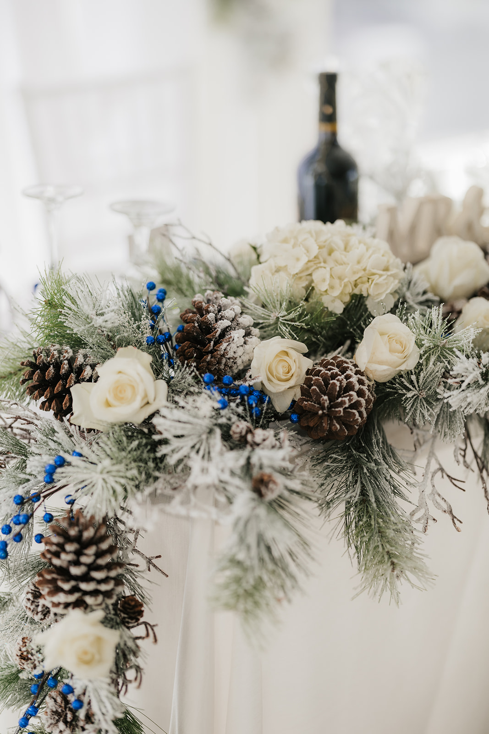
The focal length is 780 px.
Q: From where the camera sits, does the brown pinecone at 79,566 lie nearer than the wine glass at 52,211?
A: yep
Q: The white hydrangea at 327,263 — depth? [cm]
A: 80.1
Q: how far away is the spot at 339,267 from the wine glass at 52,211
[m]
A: 0.405
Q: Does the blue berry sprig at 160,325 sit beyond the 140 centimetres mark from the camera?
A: nope
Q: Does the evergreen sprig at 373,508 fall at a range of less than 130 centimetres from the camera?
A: yep
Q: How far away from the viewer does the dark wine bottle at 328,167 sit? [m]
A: 1.159
